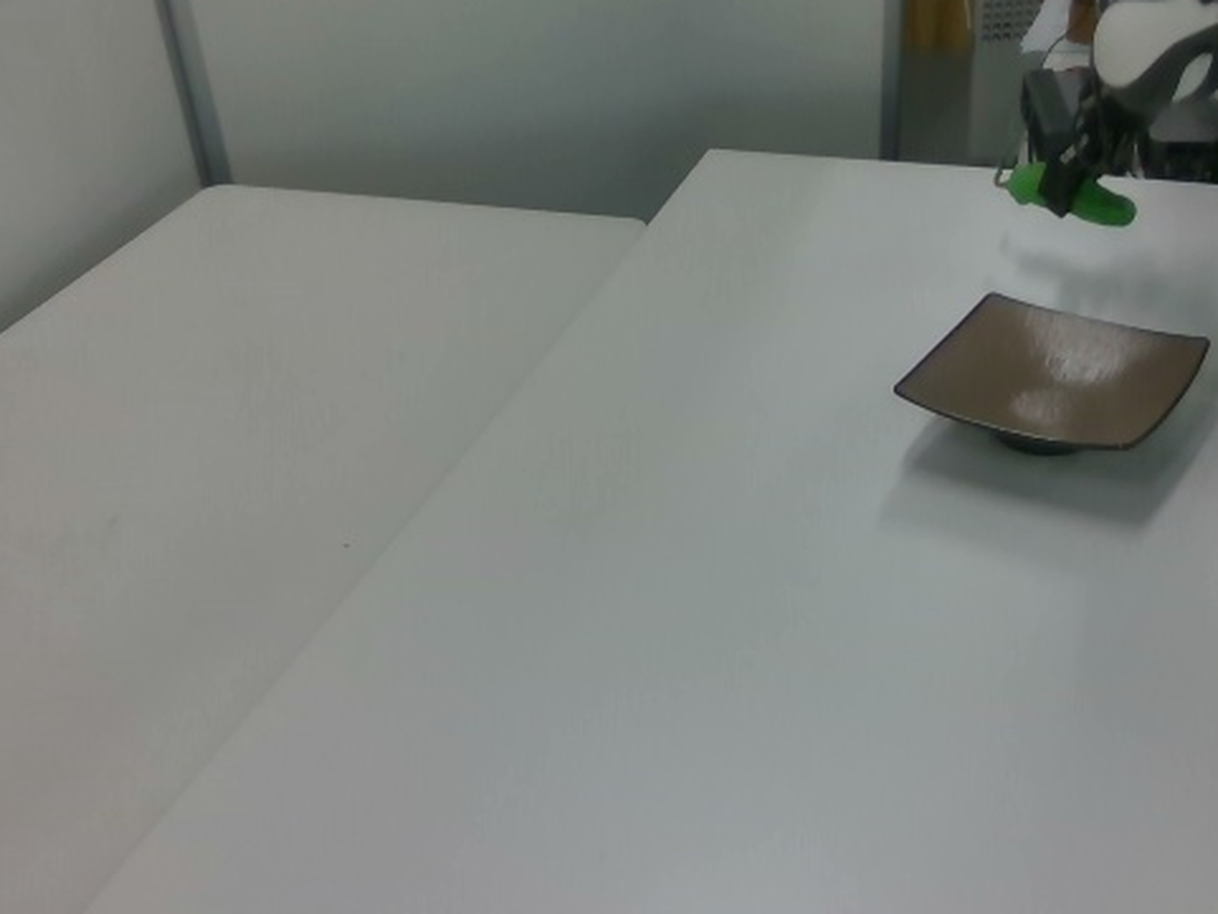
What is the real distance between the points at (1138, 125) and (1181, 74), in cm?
20.8
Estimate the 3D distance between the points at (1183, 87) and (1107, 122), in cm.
18.9
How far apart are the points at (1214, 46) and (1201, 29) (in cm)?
1.7
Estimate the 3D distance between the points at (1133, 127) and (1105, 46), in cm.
19.5
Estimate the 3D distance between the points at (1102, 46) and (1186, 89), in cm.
7.6
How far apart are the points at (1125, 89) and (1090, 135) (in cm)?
20.0
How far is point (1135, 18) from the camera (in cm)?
122.7
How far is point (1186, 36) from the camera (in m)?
1.193
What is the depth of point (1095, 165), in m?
1.486
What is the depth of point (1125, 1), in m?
1.242
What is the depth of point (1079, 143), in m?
1.462
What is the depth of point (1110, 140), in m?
1.471
